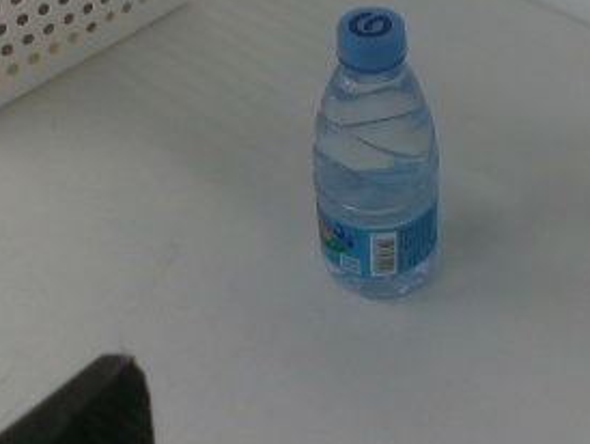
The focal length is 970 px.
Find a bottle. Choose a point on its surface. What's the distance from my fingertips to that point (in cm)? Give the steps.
Where the fingertips would meet: pixel (447, 418), depth ≈ 11.9 cm
Bottle: pixel (373, 130), depth ≈ 44.1 cm
Ahead = object depth - fingertip depth = 44.1 - 11.9 = 32.2 cm
Right of the fingertips ≈ -1.6 cm
Down from the fingertips ≈ -4.4 cm
Straight-line distance = sqrt(ahead^2 + right^2 + down^2) = sqrt(32.2^2 + (-1.6)^2 + (-4.4)^2) = 32.5 cm
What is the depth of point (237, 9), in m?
0.719
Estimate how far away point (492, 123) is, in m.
0.630
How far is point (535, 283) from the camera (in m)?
0.536
